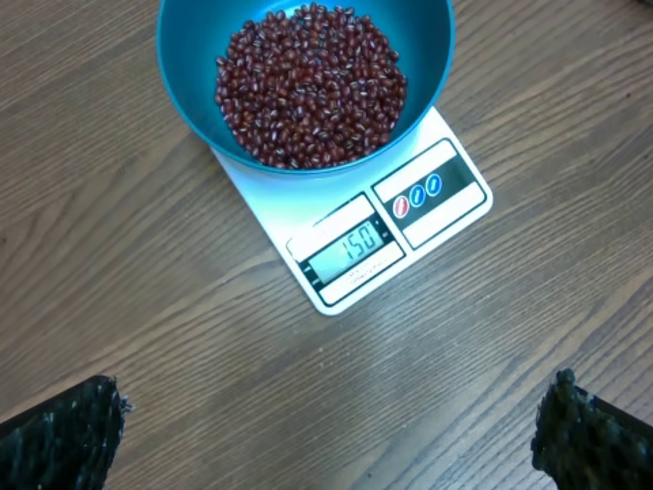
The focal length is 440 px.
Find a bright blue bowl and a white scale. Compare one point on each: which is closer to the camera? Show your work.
Bright blue bowl: at (197, 22), depth: about 27.4 cm
White scale: at (358, 219), depth: about 31.3 cm
Depths: 27.4 < 31.3
Answer: bright blue bowl
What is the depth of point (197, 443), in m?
0.31
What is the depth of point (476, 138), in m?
0.34
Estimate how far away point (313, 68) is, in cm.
29.6
